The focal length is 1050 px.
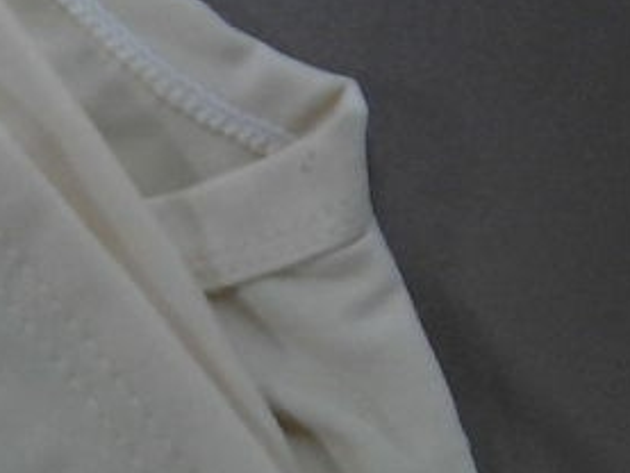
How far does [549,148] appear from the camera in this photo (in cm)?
17.9

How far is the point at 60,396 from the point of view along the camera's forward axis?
16.4 centimetres

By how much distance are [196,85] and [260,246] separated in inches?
1.14

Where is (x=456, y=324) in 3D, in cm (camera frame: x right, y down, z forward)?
(2.3, 1.4, 17.4)

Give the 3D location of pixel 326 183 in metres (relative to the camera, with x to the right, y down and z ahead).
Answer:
(0.002, -0.008, 0.166)

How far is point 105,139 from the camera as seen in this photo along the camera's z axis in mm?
172

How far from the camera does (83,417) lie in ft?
0.538

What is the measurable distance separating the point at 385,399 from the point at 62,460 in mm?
52

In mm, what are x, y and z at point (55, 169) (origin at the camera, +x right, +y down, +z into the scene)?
(-42, -11, 169)

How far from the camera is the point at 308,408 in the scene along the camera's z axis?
6.54 inches

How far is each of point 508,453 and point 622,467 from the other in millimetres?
18

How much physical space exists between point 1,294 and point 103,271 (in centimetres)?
1.7

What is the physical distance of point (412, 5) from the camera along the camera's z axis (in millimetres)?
180

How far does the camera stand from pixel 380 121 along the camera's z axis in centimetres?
17.7

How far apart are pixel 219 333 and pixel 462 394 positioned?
41 mm

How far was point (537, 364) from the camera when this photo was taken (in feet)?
0.573

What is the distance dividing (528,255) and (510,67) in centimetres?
3.1

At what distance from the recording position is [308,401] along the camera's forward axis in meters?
0.166
